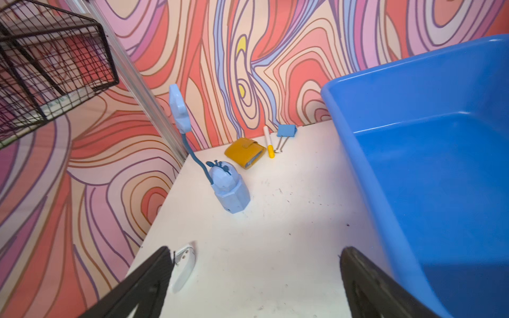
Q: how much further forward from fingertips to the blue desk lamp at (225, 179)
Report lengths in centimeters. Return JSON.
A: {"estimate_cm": 20.3}
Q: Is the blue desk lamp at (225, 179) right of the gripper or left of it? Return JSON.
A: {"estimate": "left"}
